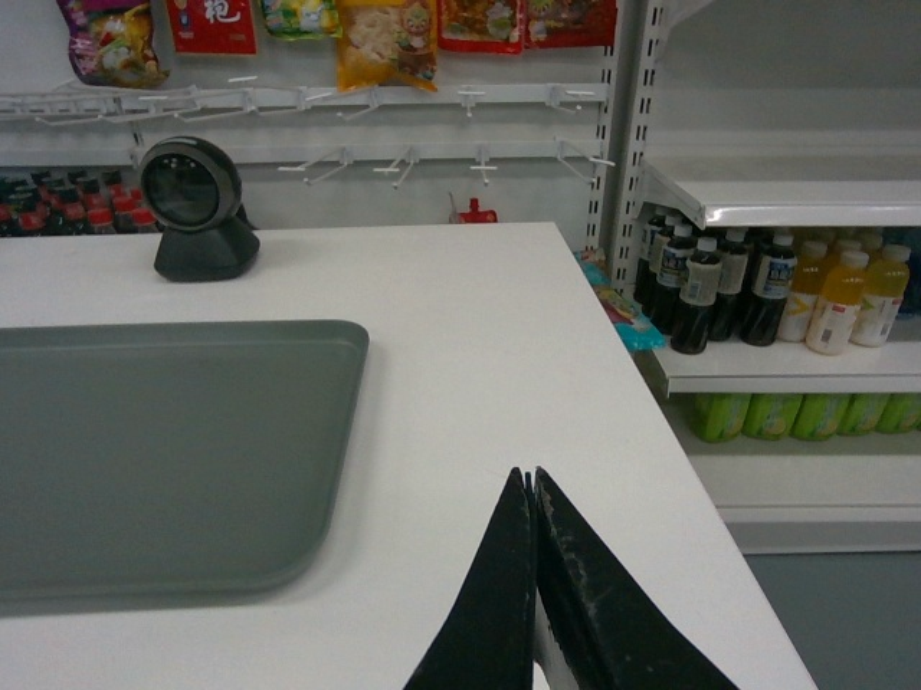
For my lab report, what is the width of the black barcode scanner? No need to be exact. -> About 8 centimetres.
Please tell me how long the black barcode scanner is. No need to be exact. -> About 14 centimetres.
